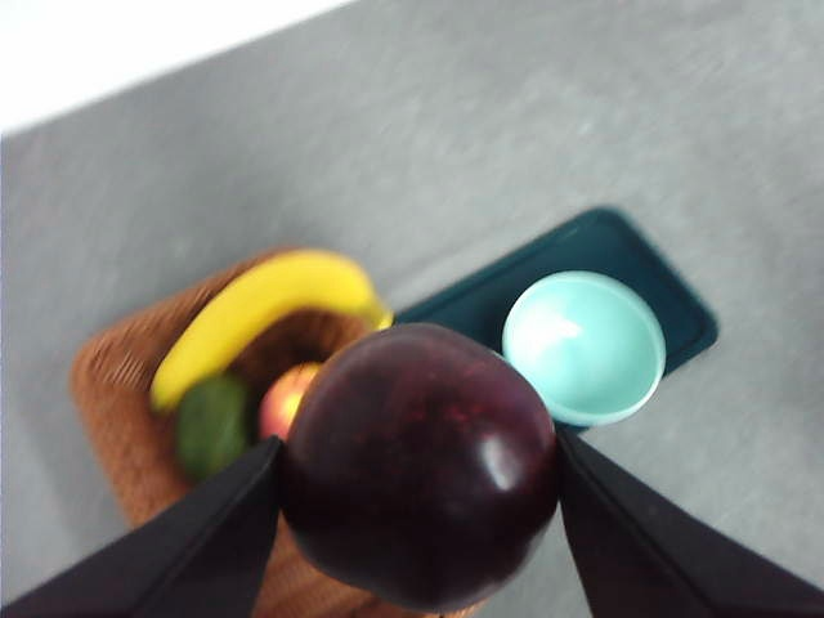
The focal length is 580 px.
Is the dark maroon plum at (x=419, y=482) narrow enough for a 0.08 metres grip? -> yes
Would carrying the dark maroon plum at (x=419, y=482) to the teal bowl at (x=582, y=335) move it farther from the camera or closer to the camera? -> farther
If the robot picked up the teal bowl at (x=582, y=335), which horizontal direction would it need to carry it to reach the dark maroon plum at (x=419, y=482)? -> left
